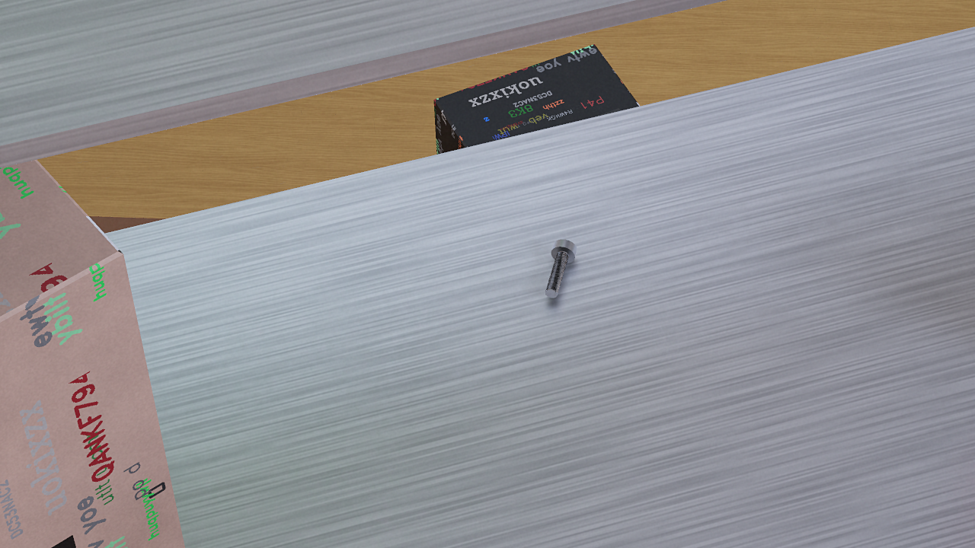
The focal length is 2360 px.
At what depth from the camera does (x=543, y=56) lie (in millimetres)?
2385

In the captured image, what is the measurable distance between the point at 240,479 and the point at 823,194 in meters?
0.21

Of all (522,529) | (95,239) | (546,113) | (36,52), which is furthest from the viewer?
(546,113)

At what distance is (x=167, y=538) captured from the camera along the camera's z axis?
1.942 feet

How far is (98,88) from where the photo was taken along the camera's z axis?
0.45 m

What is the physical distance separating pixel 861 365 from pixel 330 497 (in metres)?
0.16

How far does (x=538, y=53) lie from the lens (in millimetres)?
2388

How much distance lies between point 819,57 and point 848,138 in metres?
1.63

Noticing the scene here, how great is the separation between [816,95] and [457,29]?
35.0 cm

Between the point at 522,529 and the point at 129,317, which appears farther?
the point at 522,529

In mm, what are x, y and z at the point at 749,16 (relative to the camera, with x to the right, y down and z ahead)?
(267, -264, 2417)

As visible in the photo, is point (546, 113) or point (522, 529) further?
point (546, 113)

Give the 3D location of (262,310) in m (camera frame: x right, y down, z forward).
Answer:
(-0.069, 0.011, 0.728)

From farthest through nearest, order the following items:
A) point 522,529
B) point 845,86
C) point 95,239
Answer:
1. point 845,86
2. point 522,529
3. point 95,239

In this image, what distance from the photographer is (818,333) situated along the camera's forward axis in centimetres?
71.7

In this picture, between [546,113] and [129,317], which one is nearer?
[129,317]

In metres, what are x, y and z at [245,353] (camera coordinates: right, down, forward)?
(-0.073, 0.024, 0.717)

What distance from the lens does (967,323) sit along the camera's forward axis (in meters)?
0.72

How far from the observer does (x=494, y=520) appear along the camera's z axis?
67.4cm

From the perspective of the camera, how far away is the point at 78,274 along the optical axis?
51.1cm

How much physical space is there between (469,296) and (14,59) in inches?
11.61

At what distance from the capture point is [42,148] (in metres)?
0.44

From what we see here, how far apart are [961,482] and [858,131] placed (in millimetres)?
143
